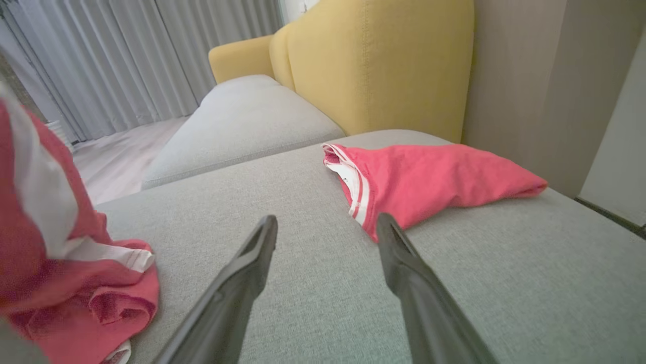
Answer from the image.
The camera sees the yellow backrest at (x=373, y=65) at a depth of 564 mm.
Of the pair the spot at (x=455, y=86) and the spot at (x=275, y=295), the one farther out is the spot at (x=455, y=86).
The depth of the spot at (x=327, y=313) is 185 mm.
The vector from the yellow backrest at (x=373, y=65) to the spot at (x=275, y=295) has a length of 552 mm.
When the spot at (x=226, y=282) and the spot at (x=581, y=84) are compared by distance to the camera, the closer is the spot at (x=226, y=282).
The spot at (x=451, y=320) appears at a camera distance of 61 mm.
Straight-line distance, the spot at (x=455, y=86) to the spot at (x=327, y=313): 670 mm.
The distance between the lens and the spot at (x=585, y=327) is 152 mm.
